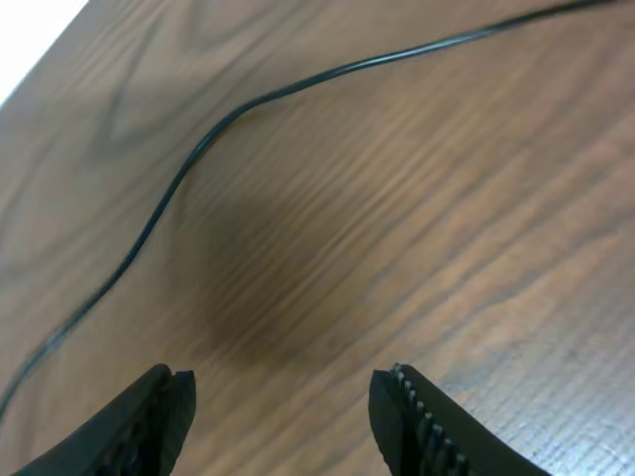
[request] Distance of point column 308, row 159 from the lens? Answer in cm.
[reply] Maybe 23.0cm.
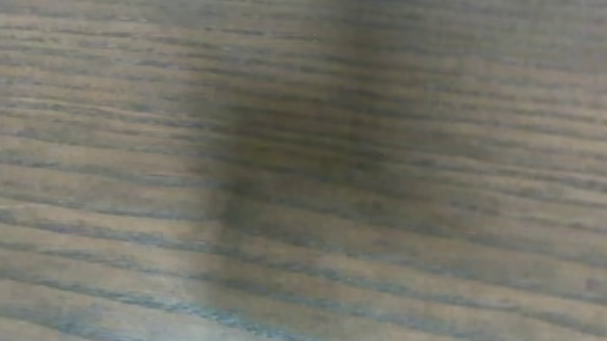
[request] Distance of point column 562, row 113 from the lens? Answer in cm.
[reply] Maybe 19.6cm.
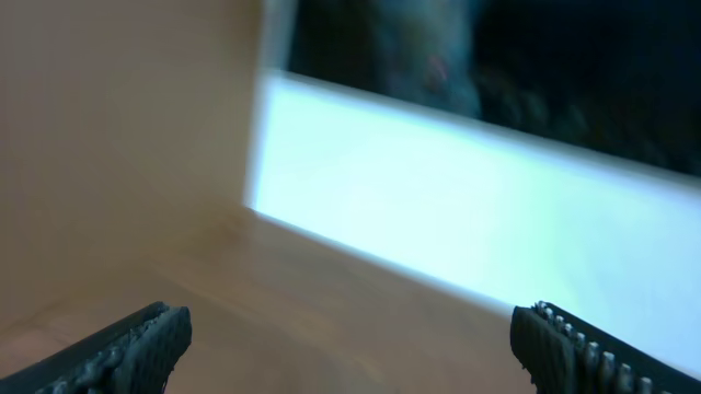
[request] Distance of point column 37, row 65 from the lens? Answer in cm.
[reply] Maybe 41.2cm.
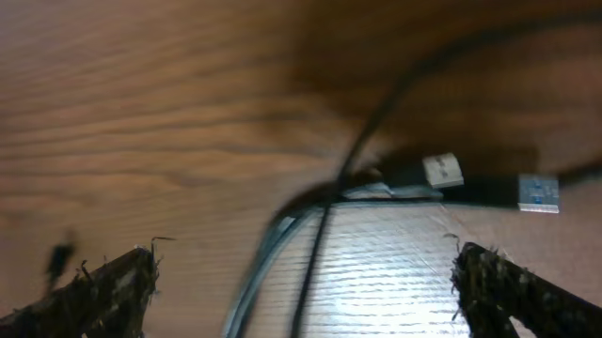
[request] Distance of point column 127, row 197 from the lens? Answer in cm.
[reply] Maybe 20.6cm.
